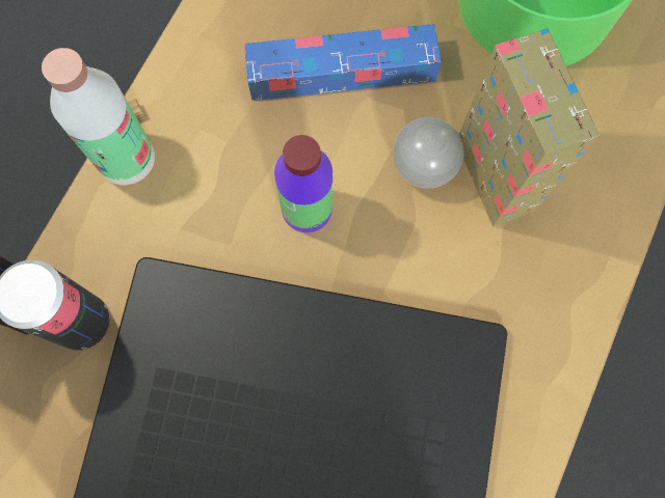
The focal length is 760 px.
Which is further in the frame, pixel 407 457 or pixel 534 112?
pixel 407 457

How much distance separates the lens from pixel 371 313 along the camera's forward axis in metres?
0.694

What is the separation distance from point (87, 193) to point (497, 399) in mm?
431

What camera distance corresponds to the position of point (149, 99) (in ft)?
2.499

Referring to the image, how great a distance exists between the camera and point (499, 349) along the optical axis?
686 mm

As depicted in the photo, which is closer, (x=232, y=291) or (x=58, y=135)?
(x=232, y=291)

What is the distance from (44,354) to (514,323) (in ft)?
1.423

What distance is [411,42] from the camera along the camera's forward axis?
0.735m

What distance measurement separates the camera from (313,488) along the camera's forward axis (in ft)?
2.148

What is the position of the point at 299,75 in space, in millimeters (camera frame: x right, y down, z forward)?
(-31, -166, 725)

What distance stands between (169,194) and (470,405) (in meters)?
0.345

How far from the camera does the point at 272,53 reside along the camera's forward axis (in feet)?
2.399

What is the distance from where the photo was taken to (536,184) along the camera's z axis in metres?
0.627

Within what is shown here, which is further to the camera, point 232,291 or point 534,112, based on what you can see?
point 232,291

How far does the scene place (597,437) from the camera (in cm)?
136.7

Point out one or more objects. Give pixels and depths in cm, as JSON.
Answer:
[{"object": "ball", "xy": [428, 153], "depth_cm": 67.9}, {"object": "box", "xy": [524, 127], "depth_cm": 57.1}, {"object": "can", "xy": [50, 305], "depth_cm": 57.1}]

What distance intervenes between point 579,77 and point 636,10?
0.102 meters

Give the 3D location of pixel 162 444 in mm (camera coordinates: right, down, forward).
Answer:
(-148, 170, 663)
